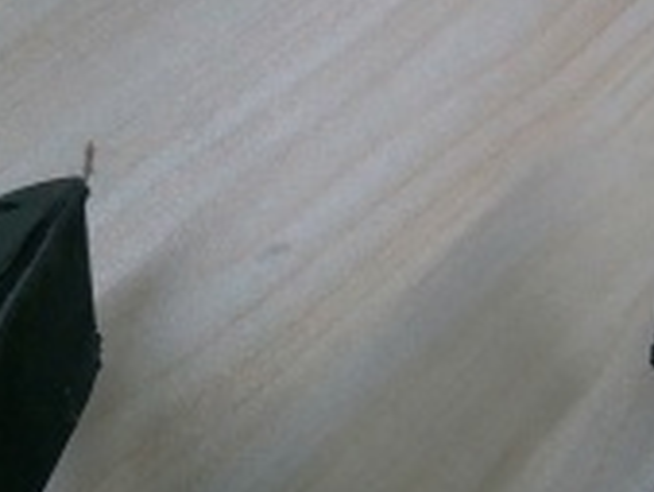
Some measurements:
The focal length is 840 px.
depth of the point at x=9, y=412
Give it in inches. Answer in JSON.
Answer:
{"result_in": 2.9}
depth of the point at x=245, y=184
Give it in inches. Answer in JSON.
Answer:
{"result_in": 4.8}
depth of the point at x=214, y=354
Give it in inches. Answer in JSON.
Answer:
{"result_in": 4.5}
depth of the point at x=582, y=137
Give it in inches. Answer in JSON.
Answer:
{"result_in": 5.1}
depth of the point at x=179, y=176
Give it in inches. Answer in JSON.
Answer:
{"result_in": 4.8}
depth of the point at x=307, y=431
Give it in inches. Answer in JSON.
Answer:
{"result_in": 4.5}
